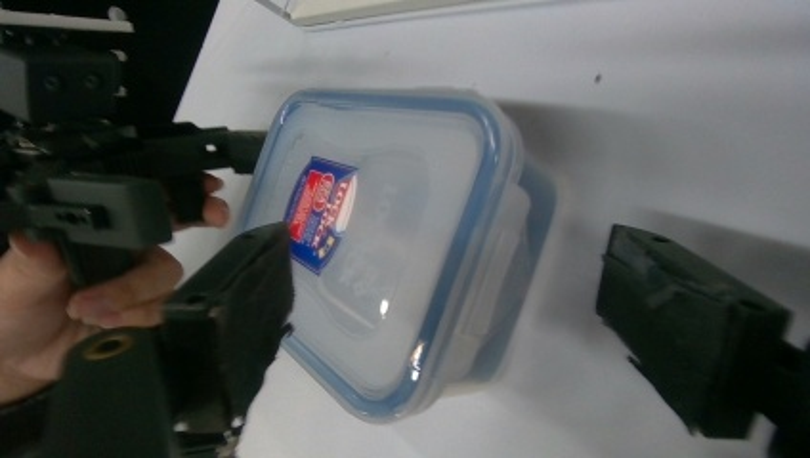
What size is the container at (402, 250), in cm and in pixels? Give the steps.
Real span: about 9.4 cm
Opposite edges: (335, 397), (437, 90)
Span in pixels = sqrt((437 - 335)^2 + (397 - 90)^2) = 324 px
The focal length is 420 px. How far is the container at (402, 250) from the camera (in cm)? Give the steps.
Distance = focal length * real span / span in pixels = 420 * 9.4 / 324 = 12.2 cm
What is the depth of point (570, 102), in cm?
14.4
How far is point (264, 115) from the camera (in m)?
0.31
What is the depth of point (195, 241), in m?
0.35
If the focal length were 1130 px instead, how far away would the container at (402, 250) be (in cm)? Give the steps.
Distance = focal length * real span / span in pixels = 1130 * 9.4 / 324 = 32.8 cm
